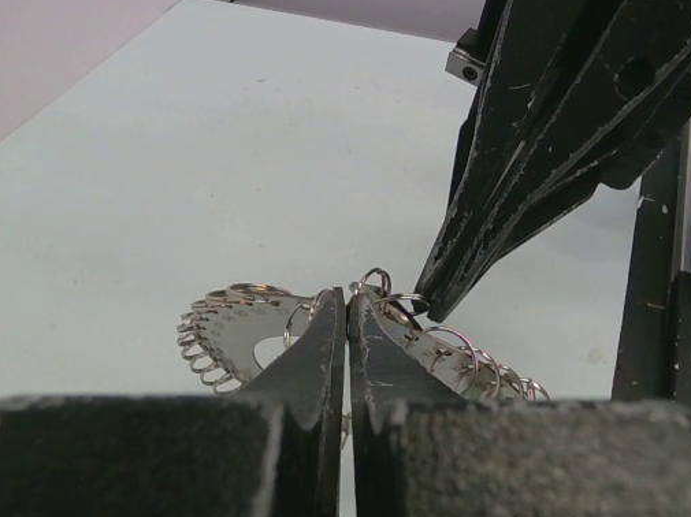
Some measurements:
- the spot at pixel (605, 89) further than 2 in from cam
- Yep
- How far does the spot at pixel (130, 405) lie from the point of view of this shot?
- Approximately 1.4 in
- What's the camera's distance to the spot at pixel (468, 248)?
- Approximately 5.7 in
